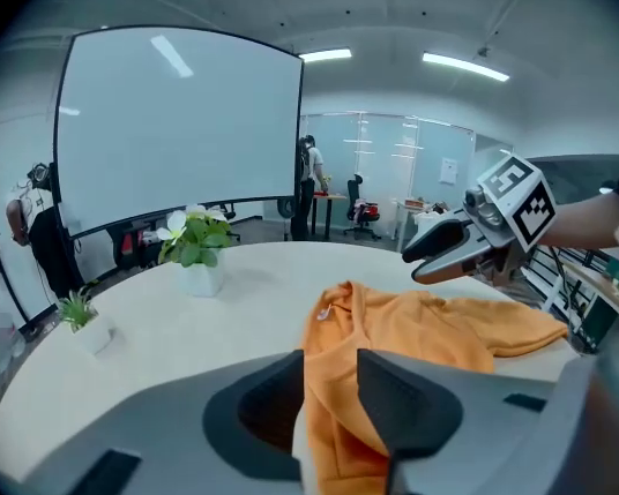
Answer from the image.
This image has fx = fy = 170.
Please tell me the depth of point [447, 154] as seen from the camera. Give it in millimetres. 2456 millimetres.
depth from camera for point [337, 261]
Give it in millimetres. 428 millimetres from the camera.
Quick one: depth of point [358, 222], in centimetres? It's 303.8 centimetres away.
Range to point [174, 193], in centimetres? Somewhere near 67.5 centimetres.
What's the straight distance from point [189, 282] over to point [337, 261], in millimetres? I'd say 319 millimetres.
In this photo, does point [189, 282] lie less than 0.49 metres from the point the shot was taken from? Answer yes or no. yes
